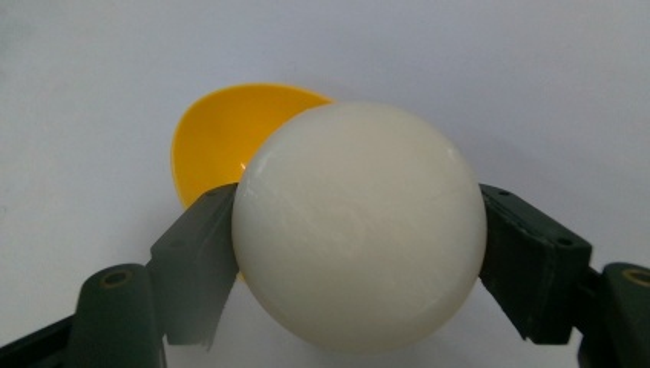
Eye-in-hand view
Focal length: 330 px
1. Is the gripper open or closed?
Closed around a ball
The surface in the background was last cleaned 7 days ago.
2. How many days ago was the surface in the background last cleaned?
7 days ago
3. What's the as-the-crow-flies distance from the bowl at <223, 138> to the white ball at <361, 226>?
4.0 in.
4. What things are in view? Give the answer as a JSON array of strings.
["white ball", "yellow bowl", "black gripper fingers", "pale surface"]
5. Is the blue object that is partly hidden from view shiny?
The partly hidden object is yellow, not blue, and it looks shiny.
